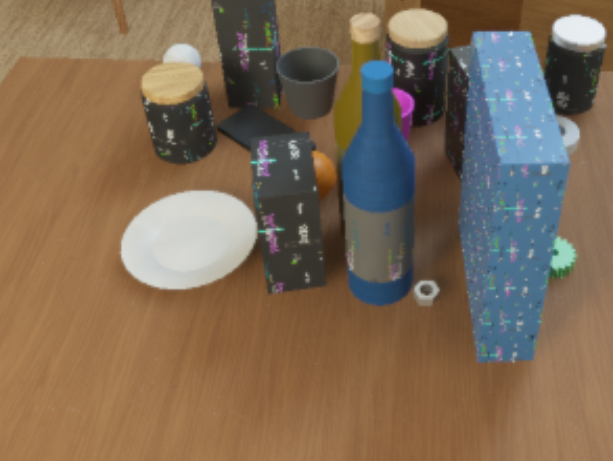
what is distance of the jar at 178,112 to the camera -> 1.046 meters
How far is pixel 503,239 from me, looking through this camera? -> 0.723 meters
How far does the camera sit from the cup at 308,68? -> 1.181 meters
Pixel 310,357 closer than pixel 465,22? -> yes
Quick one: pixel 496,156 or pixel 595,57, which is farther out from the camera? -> pixel 595,57
